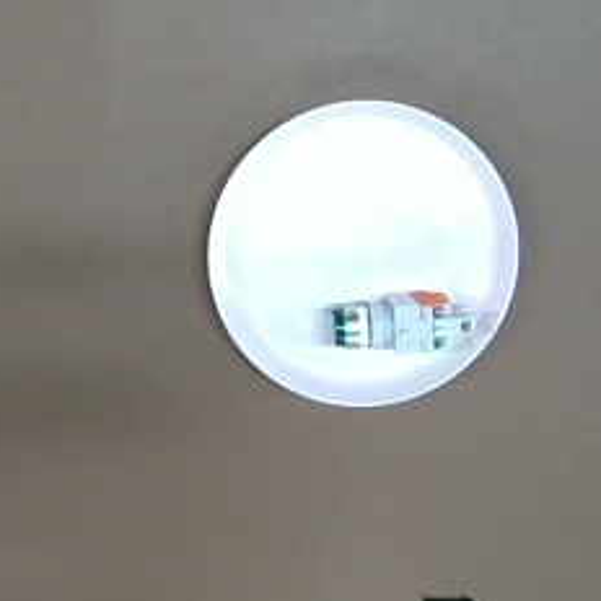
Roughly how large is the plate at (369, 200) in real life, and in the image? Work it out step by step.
Real span ≈ 18.5 cm
Edges: (208, 253), (516, 253)
Span in the image = 516 - 208 = 308 px
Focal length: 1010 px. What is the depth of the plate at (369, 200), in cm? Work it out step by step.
Distance from the camera = focal length × real span / span in the image = 1010 × 18.5 / 308 = 60.7 cm
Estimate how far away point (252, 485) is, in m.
0.637
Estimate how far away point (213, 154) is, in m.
0.609
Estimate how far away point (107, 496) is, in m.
0.641
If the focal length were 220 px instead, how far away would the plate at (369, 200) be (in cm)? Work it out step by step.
Distance from the camera = focal length × real span / span in the image = 220 × 18.5 / 308 = 13.2 cm
